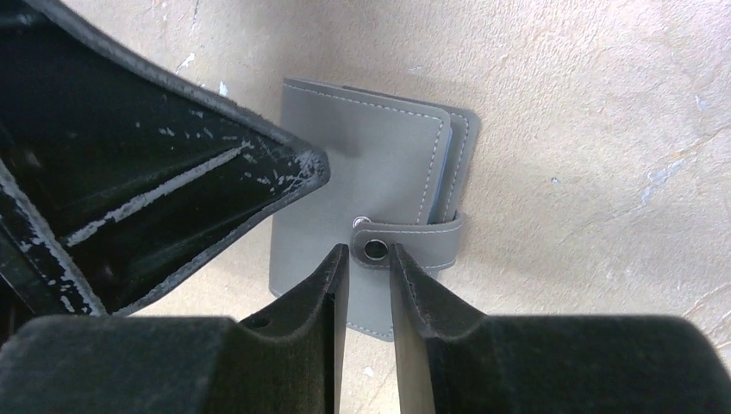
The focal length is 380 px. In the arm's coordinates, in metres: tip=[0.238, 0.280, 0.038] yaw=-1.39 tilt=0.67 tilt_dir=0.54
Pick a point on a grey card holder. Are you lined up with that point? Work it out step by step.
Grey card holder: at (396, 141)
Going straight down, the gripper lands at: (371, 248)
Error right in the picture ≈ 0.009 m
Error up in the picture ≈ 0.043 m
Picture right, in the arm's axes = (cos(yaw), sin(yaw)) = (cos(-1.39), sin(-1.39)) = (0.180, -0.984)
Picture up, in the arm's axes = (-sin(yaw), cos(yaw)) = (0.984, 0.180)
Move = error right × picture right + error up × picture up = 0.009 × (0.180, -0.984) + 0.043 × (0.984, 0.180) = (0.044, -0.001) m
New position = tip + move = (0.238, 0.280) + (0.044, -0.001) = (0.282, 0.279) m
Length of the move = √(0.044² + (-0.001)²) = 0.044 m
Lined up (within 0.02 m)? 0.044 ≥ 0.02, so no
